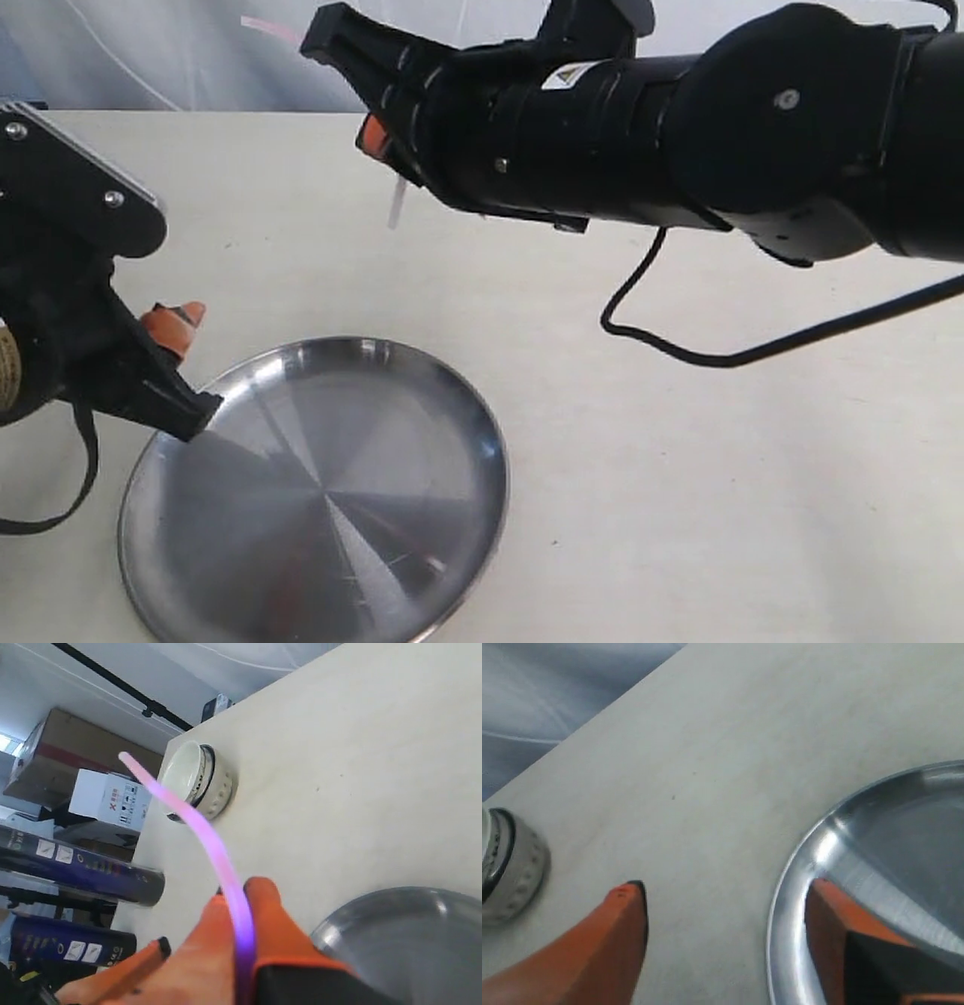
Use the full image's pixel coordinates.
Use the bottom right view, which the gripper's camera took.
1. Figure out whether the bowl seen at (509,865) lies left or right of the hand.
left
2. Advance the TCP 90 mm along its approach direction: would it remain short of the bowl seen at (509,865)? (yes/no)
Yes
